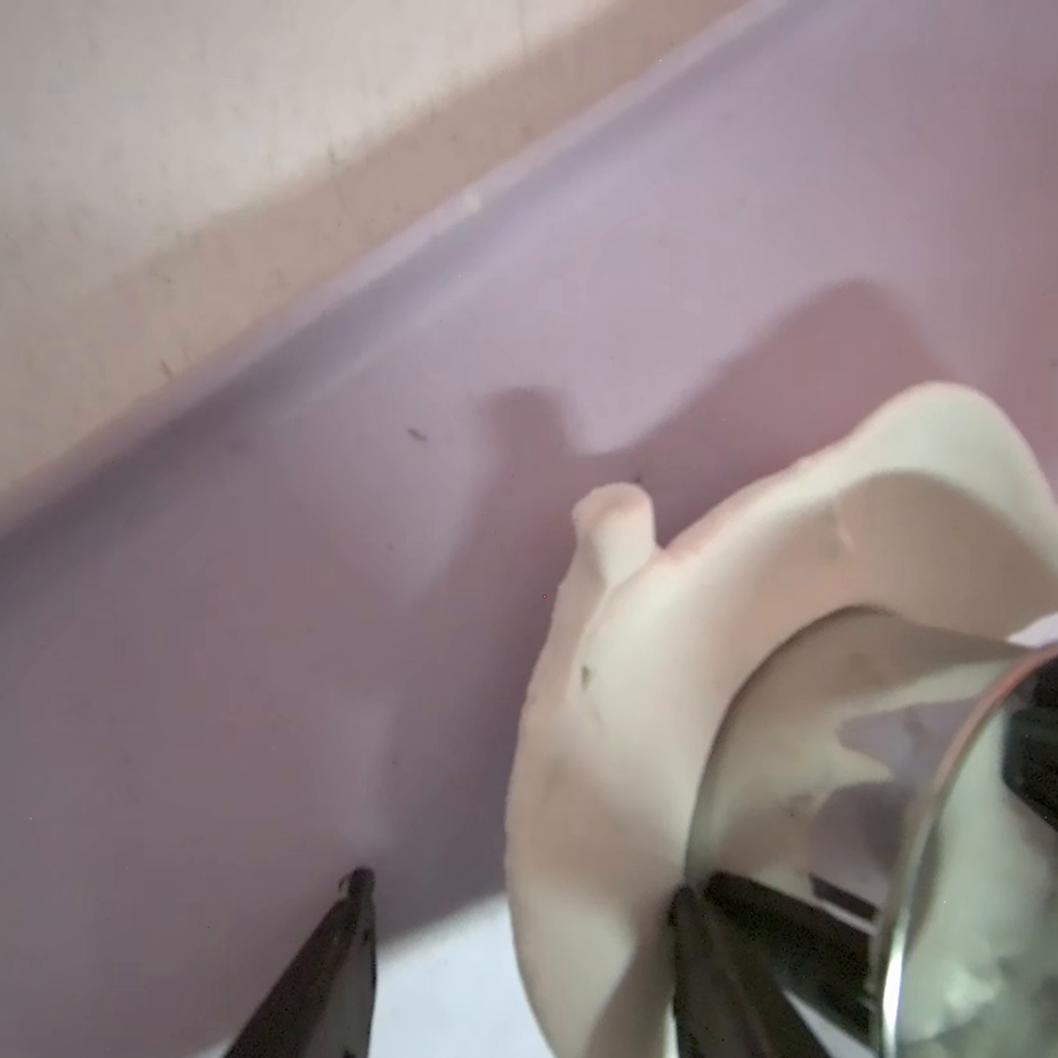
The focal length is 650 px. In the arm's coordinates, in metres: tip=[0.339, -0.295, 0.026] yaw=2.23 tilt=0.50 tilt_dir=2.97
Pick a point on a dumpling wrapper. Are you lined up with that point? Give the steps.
Dumpling wrapper: pixel (615, 735)
Where the gripper would land: (518, 939)
Offset right in the image ~ 0.011 m
Offset up in the image ~ 0.029 m
Image right, in the arm's axes = (cos(yaw), sin(yaw)) = (cos(2.23), sin(2.23)) = (-0.612, 0.790)
Image up, in the arm's axes = (-sin(yaw), cos(yaw)) = (-0.790, -0.612)
Move = offset right * image right + offset up * image up = 0.011 * (-0.612, 0.790) + 0.029 * (-0.790, -0.612) = (-0.030, -0.009) m
Target = tip + move = (0.339, -0.295) + (-0.030, -0.009) = (0.309, -0.304) m
Length of the move = sqrt((-0.030)**2 + (-0.009)**2) = 0.031 m
Lined up (within 0.02 m)? 0.031 >= 0.02, so no
